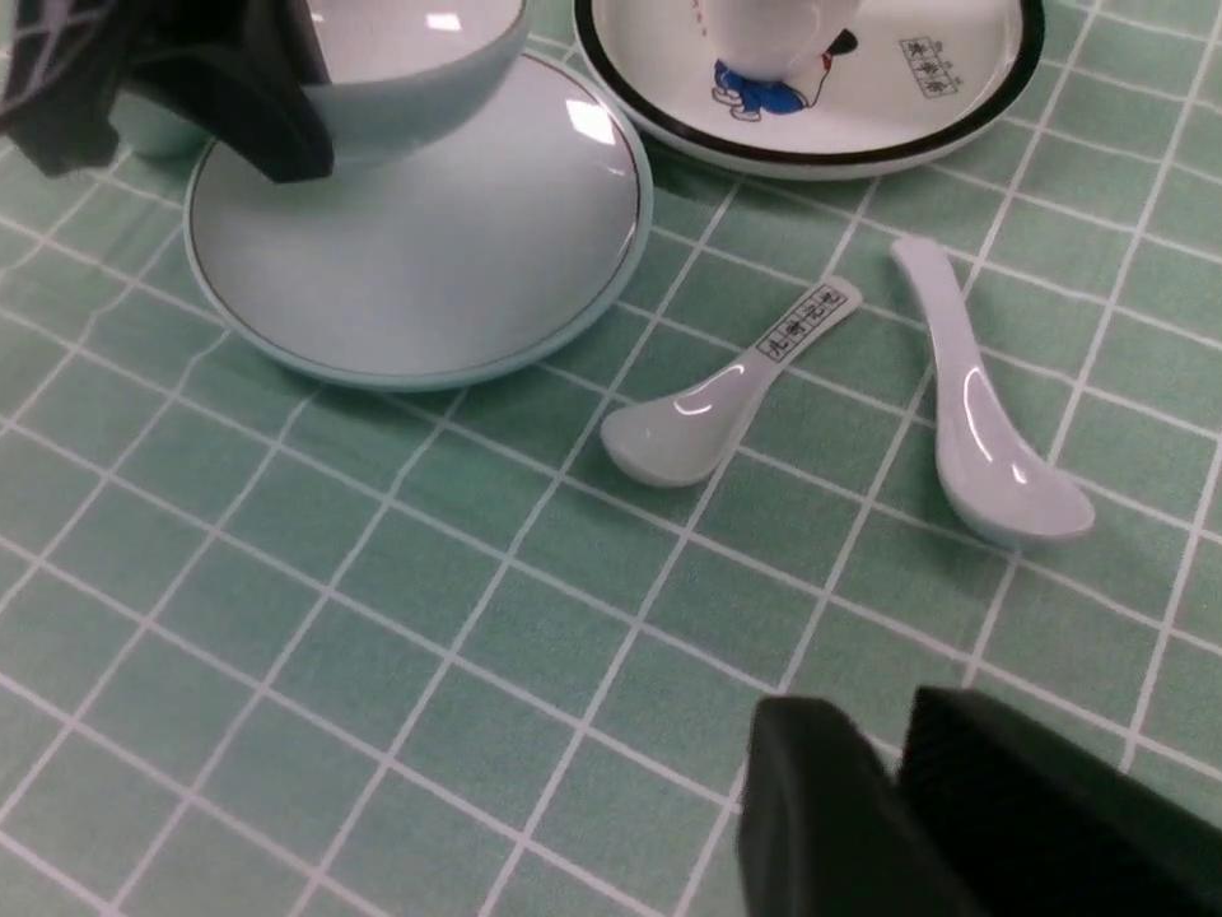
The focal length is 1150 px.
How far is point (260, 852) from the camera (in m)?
0.349
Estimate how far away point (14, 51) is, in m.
0.278
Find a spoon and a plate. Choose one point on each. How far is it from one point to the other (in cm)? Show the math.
Spoon: pixel (1020, 504), depth ≈ 37.2 cm
Plate: pixel (924, 68), depth ≈ 48.8 cm
Difference in the image plane ≈ 18.2 cm
Depth difference = 48.8 − 37.2 = 11.6 cm
Straight-line distance = √(difference in the image plane² + depth difference²) = √(18.2² + 11.6²) = 21.6 cm
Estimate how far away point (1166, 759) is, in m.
0.346
